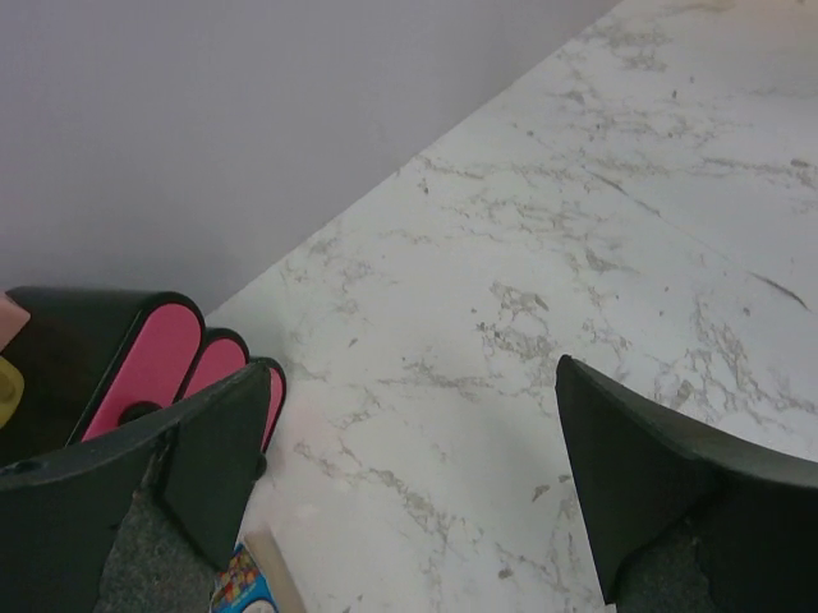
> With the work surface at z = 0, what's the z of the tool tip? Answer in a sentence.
I'd estimate 26.7 cm.
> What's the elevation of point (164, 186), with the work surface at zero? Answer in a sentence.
Its height is 15.6 cm.
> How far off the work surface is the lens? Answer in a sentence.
The camera is at 39.4 cm.
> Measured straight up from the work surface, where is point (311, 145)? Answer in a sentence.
It's 9.6 cm up.
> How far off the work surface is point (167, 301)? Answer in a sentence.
It's 16.7 cm up.
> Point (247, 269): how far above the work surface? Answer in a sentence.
Its height is 1.6 cm.
